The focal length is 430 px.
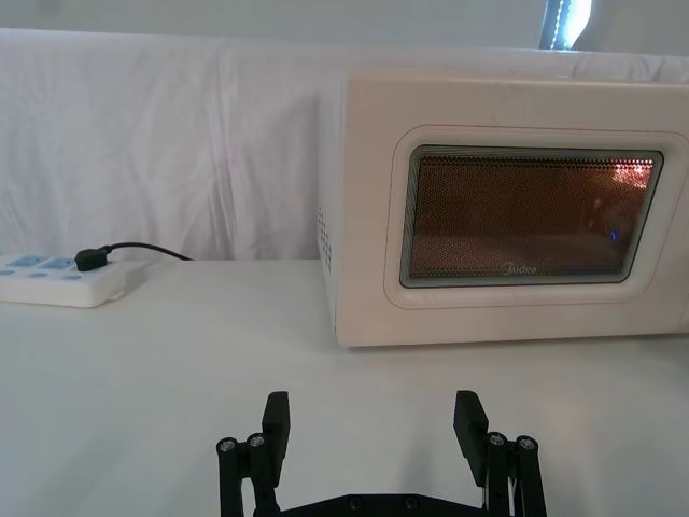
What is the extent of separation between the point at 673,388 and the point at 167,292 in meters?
0.524

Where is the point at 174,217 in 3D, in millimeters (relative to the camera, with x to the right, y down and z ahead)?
(-263, -63, 648)

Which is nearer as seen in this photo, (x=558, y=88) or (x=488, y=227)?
(x=558, y=88)

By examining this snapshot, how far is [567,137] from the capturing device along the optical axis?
0.337 meters

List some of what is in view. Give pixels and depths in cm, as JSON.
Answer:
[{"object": "white power strip", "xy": [59, 280], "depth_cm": 46.1}]

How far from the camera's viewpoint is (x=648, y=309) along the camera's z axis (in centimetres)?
41.6

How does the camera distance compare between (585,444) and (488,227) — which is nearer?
(585,444)

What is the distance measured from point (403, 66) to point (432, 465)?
0.528 metres

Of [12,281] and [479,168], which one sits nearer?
[479,168]

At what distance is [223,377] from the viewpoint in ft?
1.199

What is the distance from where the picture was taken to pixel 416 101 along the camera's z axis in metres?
0.309

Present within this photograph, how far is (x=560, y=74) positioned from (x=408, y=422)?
584mm

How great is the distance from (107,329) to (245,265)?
20.5 cm

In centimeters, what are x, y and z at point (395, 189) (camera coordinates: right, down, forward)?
(3.7, -5.4, 33.3)

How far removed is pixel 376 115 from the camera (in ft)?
1.013

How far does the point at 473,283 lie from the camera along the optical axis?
15.10 inches

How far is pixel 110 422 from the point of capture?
12.24 inches

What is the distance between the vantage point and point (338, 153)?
33.4cm
